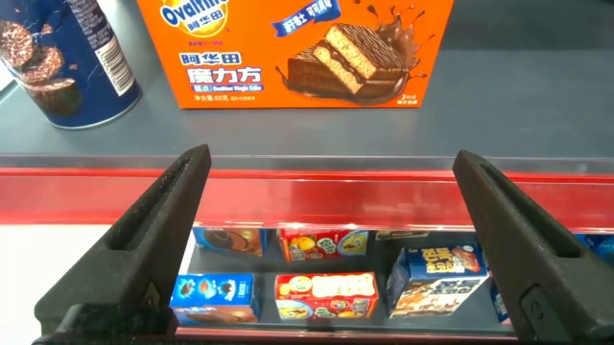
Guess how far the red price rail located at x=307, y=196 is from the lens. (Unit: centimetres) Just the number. 19.5
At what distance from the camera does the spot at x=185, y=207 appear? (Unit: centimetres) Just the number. 10.1
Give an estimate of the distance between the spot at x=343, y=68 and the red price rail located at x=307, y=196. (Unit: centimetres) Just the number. 8.8
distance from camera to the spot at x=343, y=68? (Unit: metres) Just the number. 0.206
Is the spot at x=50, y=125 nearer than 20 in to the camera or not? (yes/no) Yes
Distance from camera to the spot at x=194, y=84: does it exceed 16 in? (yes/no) No
